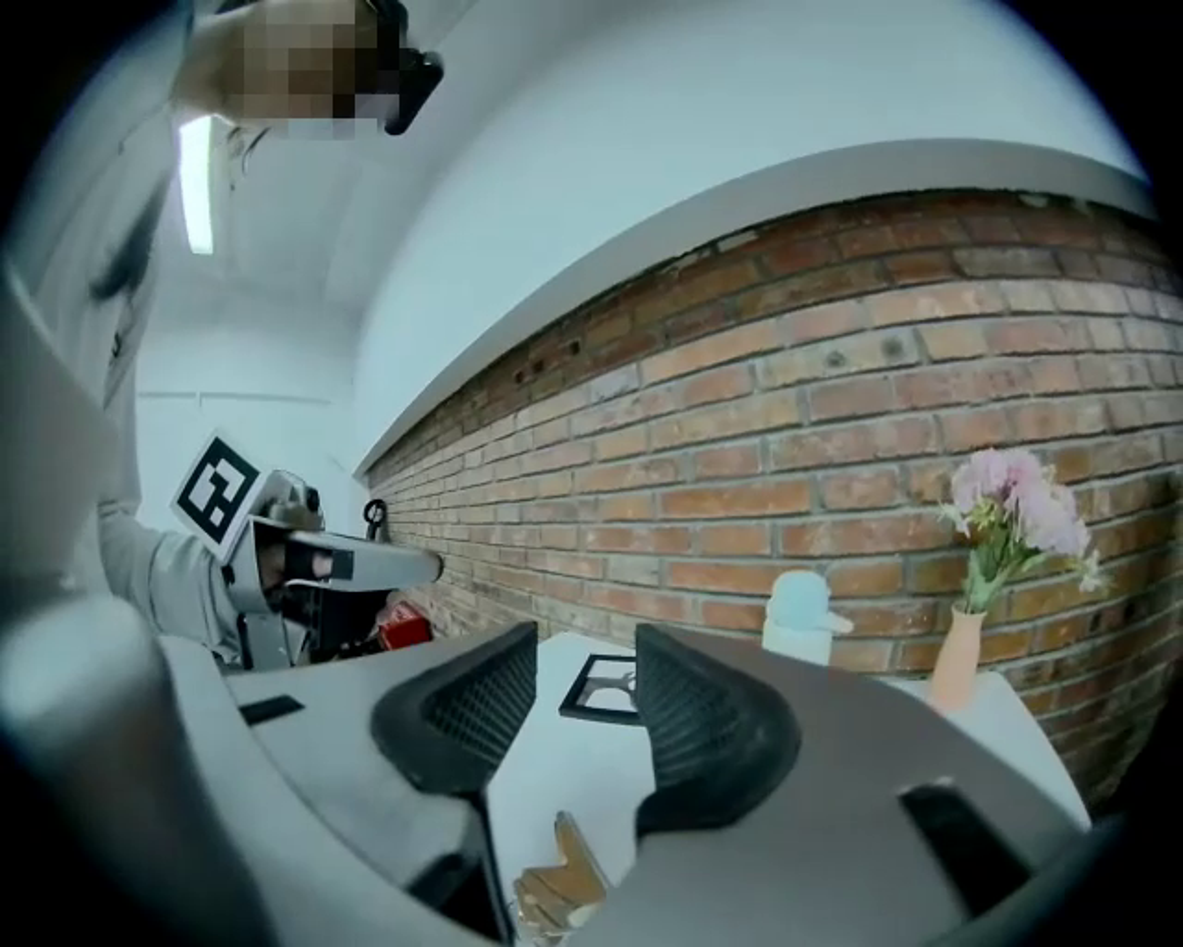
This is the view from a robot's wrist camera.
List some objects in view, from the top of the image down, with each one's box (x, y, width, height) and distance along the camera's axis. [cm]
1. red object: [379, 601, 54, 50]; 109.5 cm
2. black picture frame: [558, 655, 85, 72]; 32.0 cm

